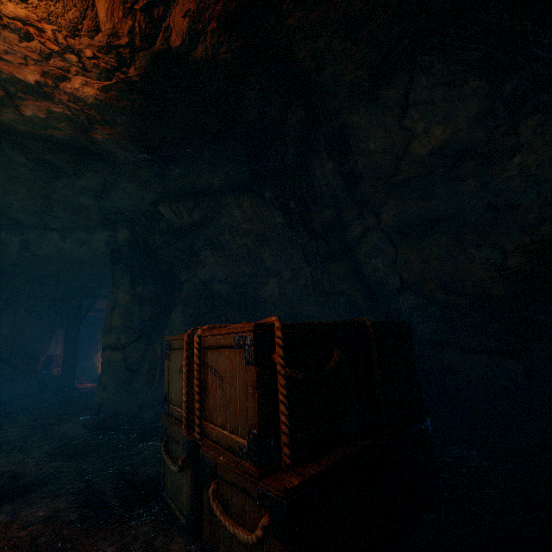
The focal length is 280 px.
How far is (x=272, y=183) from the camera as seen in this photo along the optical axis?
5988mm

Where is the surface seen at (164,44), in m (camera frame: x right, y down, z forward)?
(-1.16, -2.41, 2.87)

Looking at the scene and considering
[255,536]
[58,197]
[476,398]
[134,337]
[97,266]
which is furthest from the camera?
[97,266]

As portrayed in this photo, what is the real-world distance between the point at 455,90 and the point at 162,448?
18.3ft

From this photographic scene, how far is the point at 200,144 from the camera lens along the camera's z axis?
484cm

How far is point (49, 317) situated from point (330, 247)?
1257cm

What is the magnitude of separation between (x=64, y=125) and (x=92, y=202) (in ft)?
10.5

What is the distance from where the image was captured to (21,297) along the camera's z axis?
1073 centimetres

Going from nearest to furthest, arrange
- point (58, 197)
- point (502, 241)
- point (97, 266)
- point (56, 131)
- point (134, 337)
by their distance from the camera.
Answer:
point (502, 241) < point (56, 131) < point (58, 197) < point (134, 337) < point (97, 266)

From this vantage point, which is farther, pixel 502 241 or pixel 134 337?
pixel 134 337

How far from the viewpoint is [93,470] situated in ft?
12.5

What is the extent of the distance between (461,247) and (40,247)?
10842 millimetres

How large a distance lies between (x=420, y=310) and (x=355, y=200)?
2468 millimetres

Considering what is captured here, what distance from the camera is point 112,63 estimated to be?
9.23ft

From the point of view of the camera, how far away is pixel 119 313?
7543 mm

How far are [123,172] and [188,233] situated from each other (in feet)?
6.73

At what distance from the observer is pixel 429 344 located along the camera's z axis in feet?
16.5

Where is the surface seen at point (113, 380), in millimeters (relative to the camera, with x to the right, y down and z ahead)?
(-4282, 2760, 7270)

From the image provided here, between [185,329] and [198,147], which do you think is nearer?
[198,147]

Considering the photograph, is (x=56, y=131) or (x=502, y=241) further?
(x=56, y=131)

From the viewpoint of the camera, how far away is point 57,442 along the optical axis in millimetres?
4969

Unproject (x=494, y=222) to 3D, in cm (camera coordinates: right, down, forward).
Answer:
(299, -73, 378)

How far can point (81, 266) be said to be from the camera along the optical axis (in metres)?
9.80
